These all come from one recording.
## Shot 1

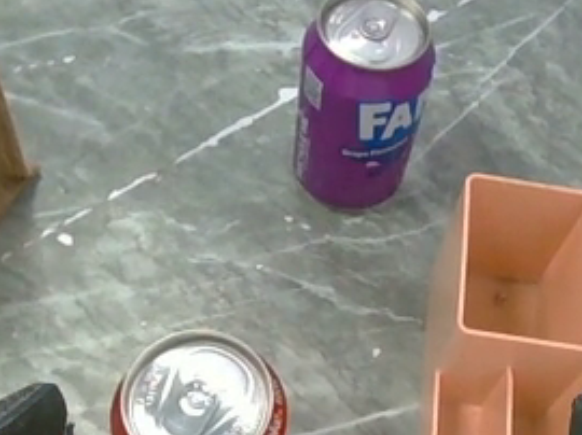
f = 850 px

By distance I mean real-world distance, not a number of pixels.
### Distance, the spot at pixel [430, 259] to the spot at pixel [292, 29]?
7.3 in.

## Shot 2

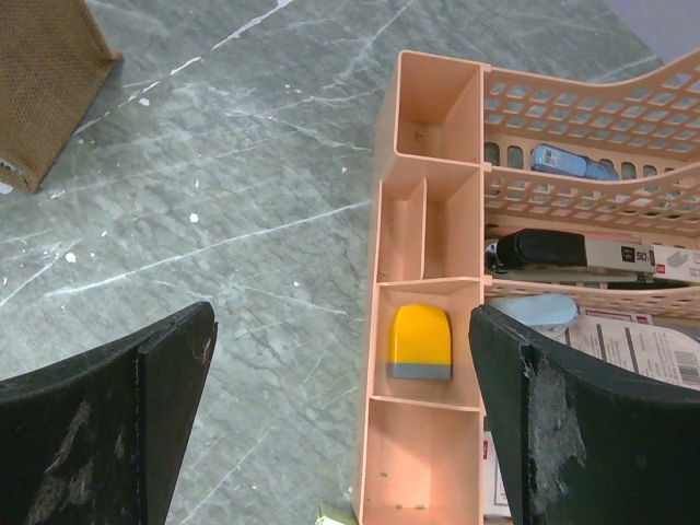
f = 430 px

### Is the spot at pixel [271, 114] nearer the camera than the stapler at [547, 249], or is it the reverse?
The stapler at [547, 249].

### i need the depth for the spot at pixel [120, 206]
13.4 in.

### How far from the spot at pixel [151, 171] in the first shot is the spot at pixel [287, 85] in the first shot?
4.1 in.

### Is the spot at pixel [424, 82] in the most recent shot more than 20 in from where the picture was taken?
No.

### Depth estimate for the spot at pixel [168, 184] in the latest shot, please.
13.7 in.

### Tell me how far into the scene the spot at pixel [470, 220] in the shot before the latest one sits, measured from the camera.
16.6 in.

